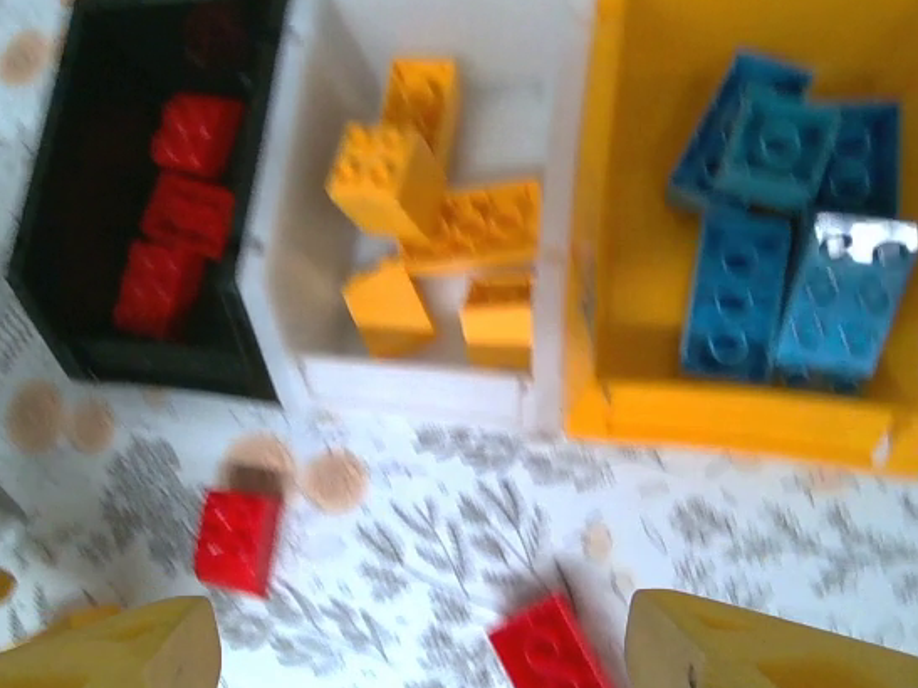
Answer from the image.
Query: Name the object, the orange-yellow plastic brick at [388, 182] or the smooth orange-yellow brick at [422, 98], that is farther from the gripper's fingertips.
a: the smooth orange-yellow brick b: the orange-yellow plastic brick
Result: a
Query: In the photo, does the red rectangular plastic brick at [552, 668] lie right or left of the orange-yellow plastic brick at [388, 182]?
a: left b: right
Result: b
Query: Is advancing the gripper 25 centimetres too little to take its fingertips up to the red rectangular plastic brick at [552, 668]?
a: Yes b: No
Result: b
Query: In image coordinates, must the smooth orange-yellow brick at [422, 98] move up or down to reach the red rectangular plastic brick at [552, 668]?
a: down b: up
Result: a
